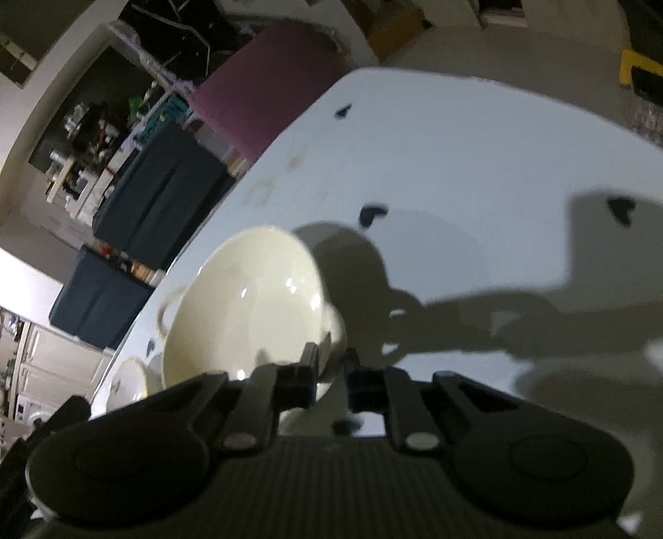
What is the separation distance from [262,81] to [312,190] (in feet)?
4.82

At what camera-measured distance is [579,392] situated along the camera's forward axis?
0.480ft

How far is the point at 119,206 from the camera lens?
68.1 cm

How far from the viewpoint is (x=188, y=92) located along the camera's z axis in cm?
133.7

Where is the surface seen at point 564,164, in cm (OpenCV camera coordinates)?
(21.0, -10.9, 20.6)

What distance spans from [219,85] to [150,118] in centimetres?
46.4

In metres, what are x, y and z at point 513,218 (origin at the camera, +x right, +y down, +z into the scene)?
(0.148, -0.055, 0.218)

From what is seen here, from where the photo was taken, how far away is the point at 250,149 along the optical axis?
60.47 inches

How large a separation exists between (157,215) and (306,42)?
1.43 m

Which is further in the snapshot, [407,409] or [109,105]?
[109,105]

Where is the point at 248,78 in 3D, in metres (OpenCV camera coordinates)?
(-0.453, -1.097, 1.326)

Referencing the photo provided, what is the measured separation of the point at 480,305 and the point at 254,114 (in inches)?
64.58

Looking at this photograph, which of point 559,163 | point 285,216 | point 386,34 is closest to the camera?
point 559,163

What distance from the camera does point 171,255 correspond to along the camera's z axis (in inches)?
33.76

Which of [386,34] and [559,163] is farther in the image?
[386,34]

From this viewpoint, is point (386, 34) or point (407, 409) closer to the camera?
point (407, 409)

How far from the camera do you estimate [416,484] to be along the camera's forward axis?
0.05m

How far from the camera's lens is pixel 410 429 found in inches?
2.44

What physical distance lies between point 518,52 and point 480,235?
202.8cm

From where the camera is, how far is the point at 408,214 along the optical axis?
27.3 cm

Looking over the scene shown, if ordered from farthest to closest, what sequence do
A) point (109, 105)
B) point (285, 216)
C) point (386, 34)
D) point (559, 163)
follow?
point (386, 34) > point (109, 105) > point (285, 216) > point (559, 163)

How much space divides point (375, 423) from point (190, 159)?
2.773ft

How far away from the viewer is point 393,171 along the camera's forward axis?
0.30 metres
